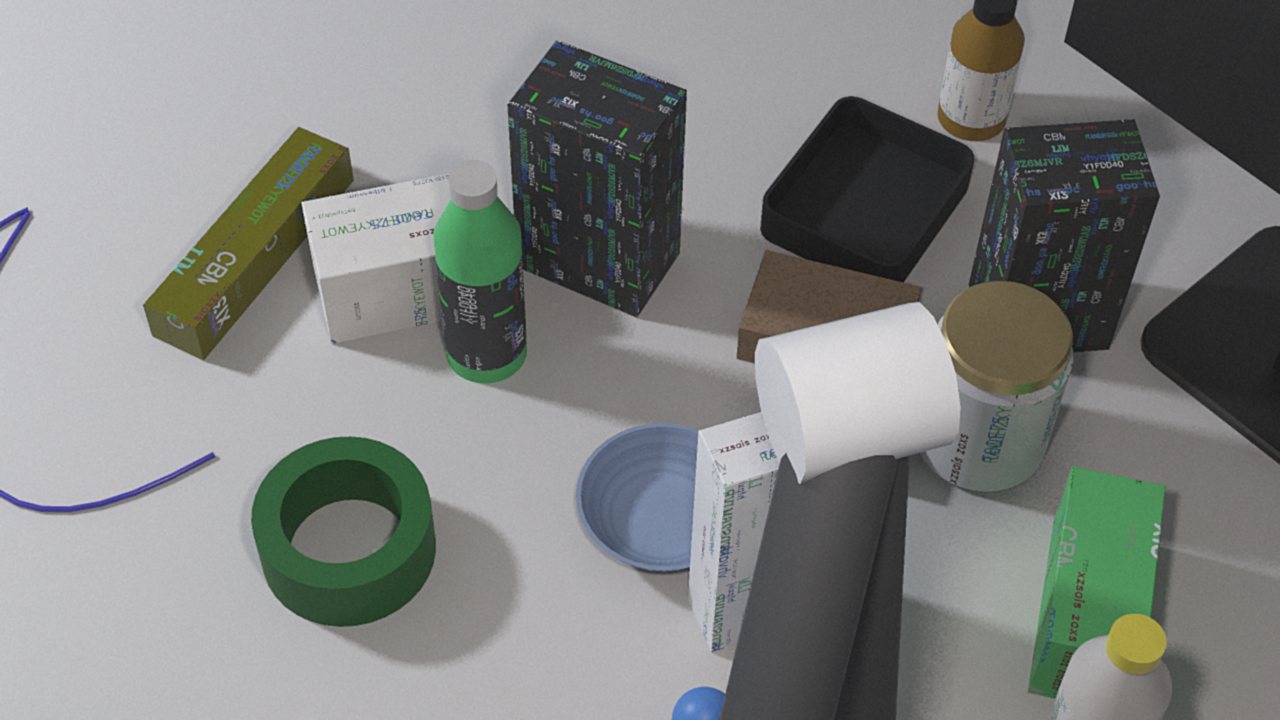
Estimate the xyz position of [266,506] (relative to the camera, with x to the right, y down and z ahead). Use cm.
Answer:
(-23.3, 9.1, 127.5)

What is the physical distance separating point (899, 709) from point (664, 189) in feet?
1.231

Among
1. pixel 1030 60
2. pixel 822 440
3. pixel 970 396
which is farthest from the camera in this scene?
pixel 1030 60

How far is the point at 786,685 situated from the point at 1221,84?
62.8cm

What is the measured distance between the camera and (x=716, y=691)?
1218mm

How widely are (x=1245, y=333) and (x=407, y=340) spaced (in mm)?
579

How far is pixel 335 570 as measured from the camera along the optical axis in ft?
4.097

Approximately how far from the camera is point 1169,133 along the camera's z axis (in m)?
1.536

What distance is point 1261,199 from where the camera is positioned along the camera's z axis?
149.8 cm

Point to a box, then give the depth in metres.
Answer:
(377,256), 1.363 metres

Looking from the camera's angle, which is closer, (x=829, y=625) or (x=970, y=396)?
(x=829, y=625)

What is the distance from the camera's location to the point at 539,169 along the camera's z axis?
4.434ft

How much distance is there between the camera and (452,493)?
4.395ft

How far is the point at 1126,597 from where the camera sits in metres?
1.221

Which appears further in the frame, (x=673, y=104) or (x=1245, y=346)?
(x=1245, y=346)

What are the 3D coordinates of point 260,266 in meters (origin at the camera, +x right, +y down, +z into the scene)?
(-0.263, -0.065, 1.419)

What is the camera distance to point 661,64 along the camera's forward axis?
5.156ft

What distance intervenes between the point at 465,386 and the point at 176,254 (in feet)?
0.787
